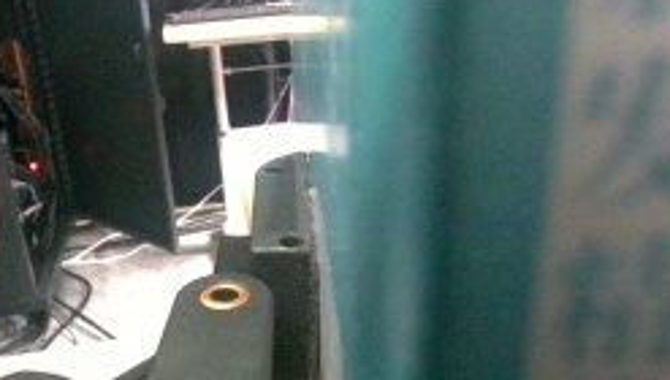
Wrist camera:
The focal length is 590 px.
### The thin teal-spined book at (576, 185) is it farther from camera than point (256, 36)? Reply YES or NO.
NO

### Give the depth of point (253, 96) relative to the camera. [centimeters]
It's roughly 200.7 centimeters from the lens.

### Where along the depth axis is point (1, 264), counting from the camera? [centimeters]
That's 137.7 centimeters.

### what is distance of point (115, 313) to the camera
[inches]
About 64.4 inches from the camera.

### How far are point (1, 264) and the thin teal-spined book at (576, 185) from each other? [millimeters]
That's roughly 1584 millimeters.

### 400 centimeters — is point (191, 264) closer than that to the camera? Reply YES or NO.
YES

